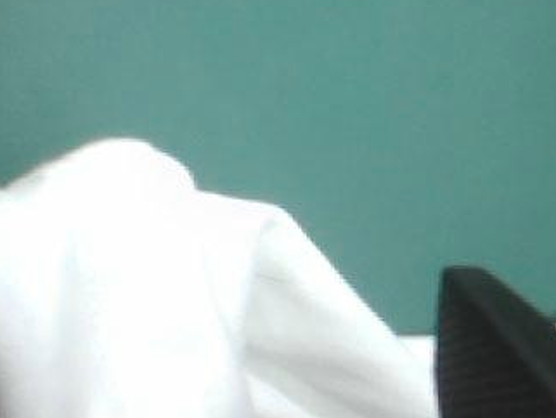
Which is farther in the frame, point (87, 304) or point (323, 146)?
point (323, 146)

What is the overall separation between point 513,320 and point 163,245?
0.217 ft

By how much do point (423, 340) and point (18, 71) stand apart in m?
0.101

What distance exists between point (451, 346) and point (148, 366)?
0.050 metres

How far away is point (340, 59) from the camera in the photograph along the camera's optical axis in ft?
0.613

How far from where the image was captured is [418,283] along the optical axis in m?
0.189

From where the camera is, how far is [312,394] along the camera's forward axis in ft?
0.556

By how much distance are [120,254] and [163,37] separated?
0.055 metres

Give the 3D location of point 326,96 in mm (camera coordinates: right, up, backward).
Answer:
(11, 24, -186)

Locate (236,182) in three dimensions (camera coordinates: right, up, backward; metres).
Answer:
(-0.009, 0.005, -0.179)

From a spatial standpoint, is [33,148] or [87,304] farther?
[33,148]

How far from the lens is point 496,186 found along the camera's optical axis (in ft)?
0.640

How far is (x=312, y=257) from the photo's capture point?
0.168 metres

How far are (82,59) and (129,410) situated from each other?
73mm

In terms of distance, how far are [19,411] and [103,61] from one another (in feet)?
0.272

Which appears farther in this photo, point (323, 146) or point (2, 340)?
point (323, 146)

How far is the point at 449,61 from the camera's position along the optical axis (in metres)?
0.194

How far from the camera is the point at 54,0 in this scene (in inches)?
6.73

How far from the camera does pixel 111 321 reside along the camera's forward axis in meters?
0.137

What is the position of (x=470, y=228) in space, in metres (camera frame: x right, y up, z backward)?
(0.042, -0.004, -0.193)

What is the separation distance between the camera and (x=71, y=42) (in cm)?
17.2
